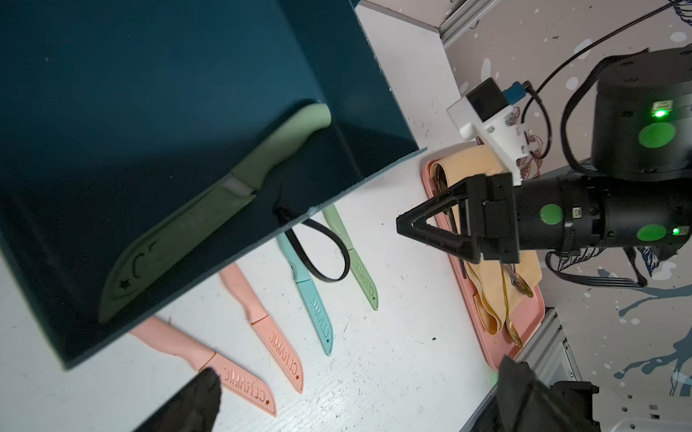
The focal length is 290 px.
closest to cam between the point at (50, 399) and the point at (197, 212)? The point at (197, 212).
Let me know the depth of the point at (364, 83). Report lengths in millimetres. 199 millimeters.
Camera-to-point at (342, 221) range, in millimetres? 404 millimeters.
